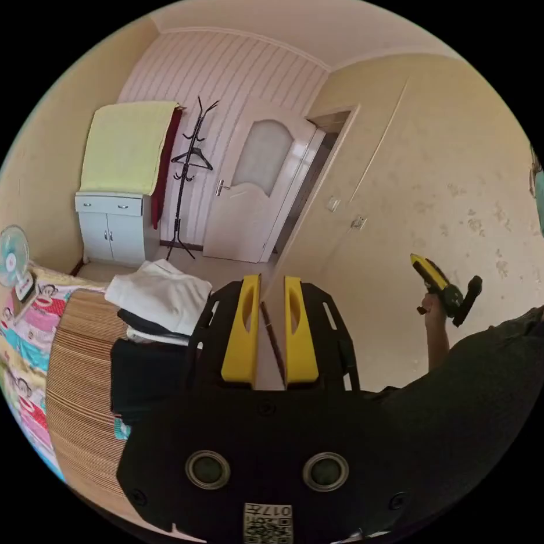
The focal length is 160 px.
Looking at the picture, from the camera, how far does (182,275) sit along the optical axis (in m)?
0.662

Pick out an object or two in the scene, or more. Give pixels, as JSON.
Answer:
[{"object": "bamboo mat", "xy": [81, 367]}, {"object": "white cabinet", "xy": [112, 228]}, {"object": "door", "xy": [257, 187]}, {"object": "coat rack", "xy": [180, 196]}]

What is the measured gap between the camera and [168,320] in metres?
0.518

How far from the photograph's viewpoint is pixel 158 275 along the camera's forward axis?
24.22 inches

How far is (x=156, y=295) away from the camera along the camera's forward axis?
20.85 inches

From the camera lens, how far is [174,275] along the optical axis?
64.5cm

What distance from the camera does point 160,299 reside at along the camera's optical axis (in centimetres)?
53.0

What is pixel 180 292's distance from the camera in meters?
0.608

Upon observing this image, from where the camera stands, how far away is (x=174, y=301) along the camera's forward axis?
0.566 m

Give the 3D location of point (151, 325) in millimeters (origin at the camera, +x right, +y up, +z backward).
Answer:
(-448, -192, -489)
